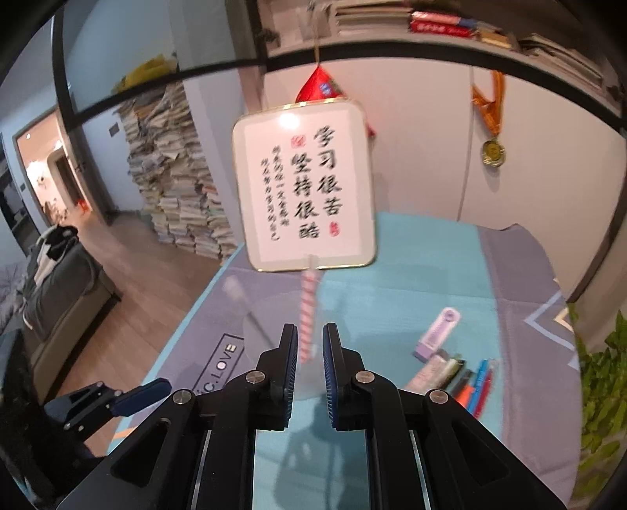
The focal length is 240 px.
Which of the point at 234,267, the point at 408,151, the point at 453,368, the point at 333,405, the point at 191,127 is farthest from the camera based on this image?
the point at 191,127

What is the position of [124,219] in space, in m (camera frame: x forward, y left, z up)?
(2.177, 2.204, 0.577)

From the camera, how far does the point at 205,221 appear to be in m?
1.108

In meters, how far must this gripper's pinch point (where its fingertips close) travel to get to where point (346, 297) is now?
0.191

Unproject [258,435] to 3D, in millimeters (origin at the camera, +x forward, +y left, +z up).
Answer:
(199, 54, -170)

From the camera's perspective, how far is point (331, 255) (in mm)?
345

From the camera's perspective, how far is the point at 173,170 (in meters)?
0.958

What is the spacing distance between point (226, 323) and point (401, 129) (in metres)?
0.539

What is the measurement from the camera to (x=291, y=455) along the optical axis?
0.181 metres

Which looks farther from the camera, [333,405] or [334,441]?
[334,441]

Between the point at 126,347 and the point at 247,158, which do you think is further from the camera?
the point at 126,347

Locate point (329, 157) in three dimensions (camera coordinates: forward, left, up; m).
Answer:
(0.301, -0.024, 0.149)

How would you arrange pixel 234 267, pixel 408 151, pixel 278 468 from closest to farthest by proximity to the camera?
pixel 278 468, pixel 234 267, pixel 408 151

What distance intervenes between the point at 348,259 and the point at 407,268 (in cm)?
8.8

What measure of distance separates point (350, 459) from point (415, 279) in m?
0.244

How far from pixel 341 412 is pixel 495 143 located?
0.596 m

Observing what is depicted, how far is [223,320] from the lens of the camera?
314mm

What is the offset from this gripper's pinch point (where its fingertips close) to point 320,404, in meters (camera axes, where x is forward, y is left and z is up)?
(0.089, -0.008, -0.103)

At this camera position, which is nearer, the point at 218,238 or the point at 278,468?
the point at 278,468

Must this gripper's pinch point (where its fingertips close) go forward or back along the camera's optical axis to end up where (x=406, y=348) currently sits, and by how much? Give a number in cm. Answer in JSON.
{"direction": "forward", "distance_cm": 11.9}

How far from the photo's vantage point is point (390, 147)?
1.681ft

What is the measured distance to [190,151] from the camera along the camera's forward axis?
81.0 centimetres

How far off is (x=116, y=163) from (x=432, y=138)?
2.731 metres

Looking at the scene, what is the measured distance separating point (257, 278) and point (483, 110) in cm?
57.1

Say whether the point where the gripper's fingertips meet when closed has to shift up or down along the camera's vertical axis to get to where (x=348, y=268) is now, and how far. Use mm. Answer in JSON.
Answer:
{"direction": "up", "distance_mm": 35}

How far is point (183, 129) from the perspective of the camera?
2.422ft

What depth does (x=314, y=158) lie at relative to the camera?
0.304 m
